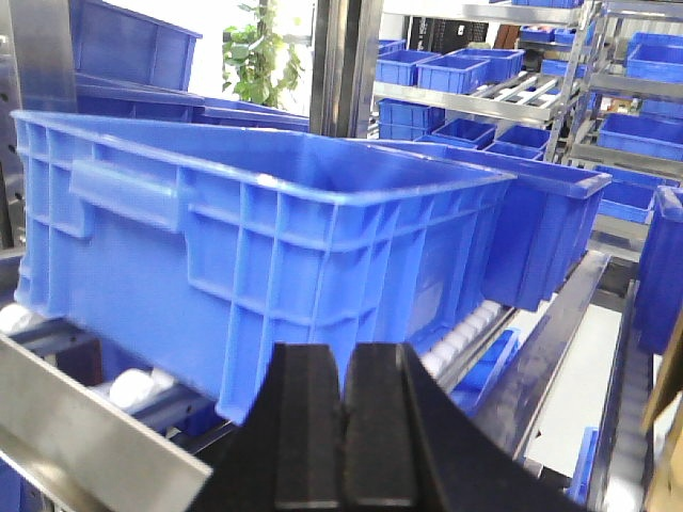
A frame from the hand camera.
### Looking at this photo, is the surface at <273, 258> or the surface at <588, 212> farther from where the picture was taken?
surface at <588, 212>

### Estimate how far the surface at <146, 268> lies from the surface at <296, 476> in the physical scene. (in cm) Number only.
33.2

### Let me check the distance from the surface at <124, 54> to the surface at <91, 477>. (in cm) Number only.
112.0

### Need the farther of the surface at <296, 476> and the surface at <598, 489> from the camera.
surface at <598, 489>

